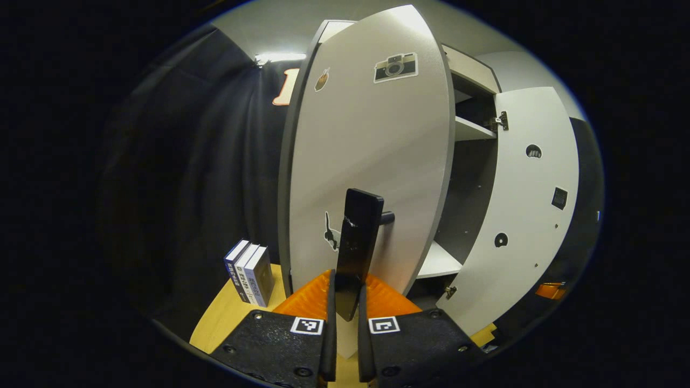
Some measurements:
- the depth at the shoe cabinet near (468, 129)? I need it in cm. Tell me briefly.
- The depth is 14.4 centimeters.
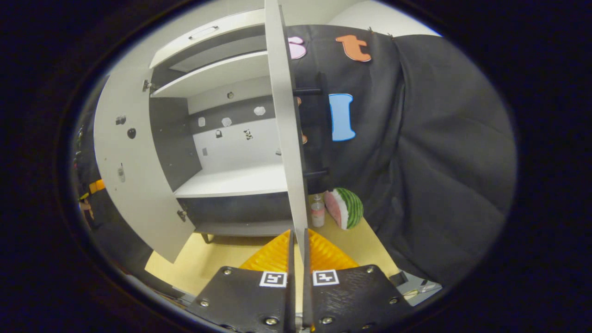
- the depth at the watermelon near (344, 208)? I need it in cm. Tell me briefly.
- The depth is 48.1 centimeters.
